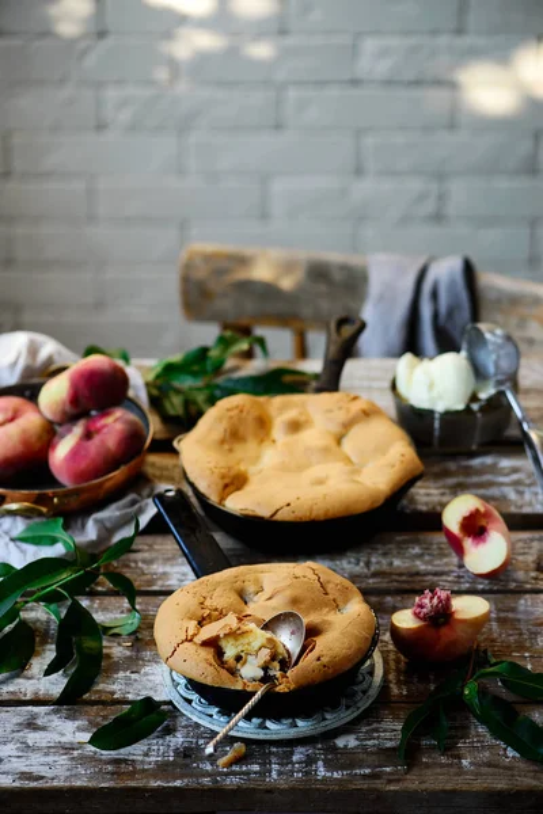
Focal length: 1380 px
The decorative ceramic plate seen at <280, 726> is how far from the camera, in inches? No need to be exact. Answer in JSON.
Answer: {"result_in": 38}
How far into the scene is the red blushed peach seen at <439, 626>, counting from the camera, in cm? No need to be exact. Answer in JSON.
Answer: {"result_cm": 103}
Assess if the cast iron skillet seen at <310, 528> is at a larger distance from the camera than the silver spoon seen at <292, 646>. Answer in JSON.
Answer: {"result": true}
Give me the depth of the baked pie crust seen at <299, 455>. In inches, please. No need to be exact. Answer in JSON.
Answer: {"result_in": 49}
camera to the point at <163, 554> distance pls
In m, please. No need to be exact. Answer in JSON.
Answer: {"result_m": 1.21}
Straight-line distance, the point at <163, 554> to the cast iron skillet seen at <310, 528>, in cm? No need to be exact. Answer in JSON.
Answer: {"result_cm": 14}
